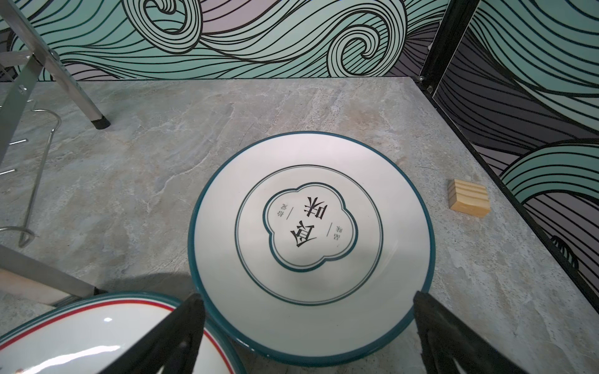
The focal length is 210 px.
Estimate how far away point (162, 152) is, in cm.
25.1
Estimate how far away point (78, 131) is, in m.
0.269
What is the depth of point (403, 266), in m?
0.165
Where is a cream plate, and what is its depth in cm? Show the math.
Position in the image: (310, 244)
Endpoints: (256, 350), (365, 145)
Size in pixels = √((365 - 256)² + (350 - 145)²) = 232 px
Real size ≈ 19.6 cm
Distance = focal length × real size / size in pixels = 210 × 19.6 / 232 = 17.7 cm
